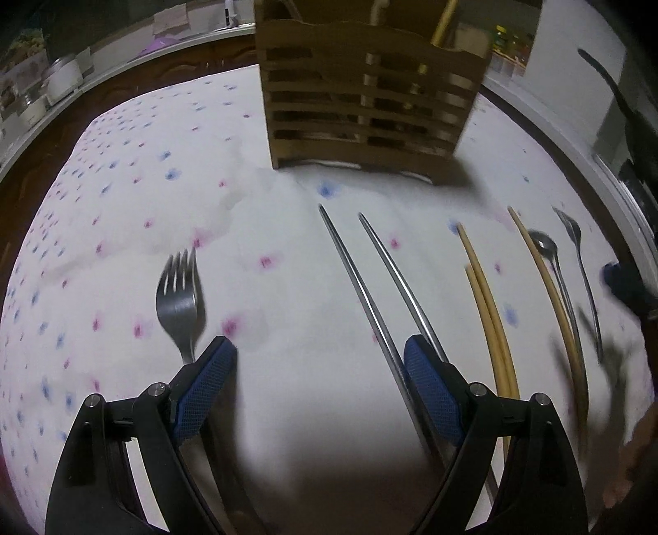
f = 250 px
depth gap point x=527, y=260 vs point x=226, y=430: 56 millimeters
range point x=379, y=60 to point x=204, y=342: 184 millimeters
point x=128, y=244 distance from viewpoint: 143 millimeters
camera range to point x=204, y=342: 115 millimeters
distance from camera to point x=397, y=368: 112 millimeters
